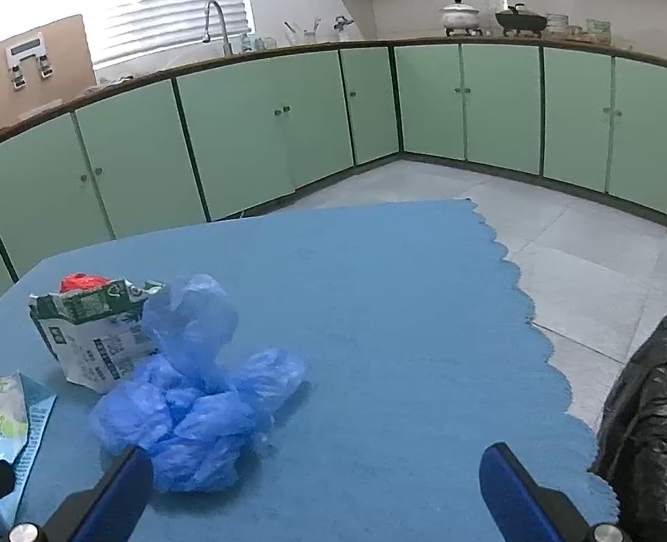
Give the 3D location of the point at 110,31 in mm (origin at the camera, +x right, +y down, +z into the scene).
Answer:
(-1074, -1254, 1608)

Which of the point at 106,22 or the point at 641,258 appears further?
the point at 106,22

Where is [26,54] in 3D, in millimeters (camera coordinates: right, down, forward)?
(-1192, -937, 1151)

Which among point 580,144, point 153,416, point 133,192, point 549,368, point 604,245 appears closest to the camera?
point 153,416

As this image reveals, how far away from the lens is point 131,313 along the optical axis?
21.6 centimetres

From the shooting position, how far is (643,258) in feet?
4.071

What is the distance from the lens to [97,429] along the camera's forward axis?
0.176 m

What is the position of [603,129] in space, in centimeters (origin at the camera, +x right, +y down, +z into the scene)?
(123.1, -70.2, 153.8)

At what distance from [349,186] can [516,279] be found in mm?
1932

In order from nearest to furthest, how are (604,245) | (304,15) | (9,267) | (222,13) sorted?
1. (9,267)
2. (604,245)
3. (222,13)
4. (304,15)

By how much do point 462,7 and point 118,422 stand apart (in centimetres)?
255.7

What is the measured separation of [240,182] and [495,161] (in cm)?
131.8

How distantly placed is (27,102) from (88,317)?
5.417ft

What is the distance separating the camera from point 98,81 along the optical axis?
145.9 centimetres

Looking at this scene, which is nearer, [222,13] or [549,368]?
[549,368]

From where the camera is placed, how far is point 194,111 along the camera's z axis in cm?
156.8

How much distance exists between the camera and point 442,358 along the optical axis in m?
0.225

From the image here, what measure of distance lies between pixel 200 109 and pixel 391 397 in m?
1.671

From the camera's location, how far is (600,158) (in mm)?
1612

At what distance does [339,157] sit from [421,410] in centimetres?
210.2

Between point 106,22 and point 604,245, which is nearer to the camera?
point 604,245

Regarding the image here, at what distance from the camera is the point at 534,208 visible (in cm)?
168.1

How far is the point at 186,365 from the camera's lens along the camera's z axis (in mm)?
181
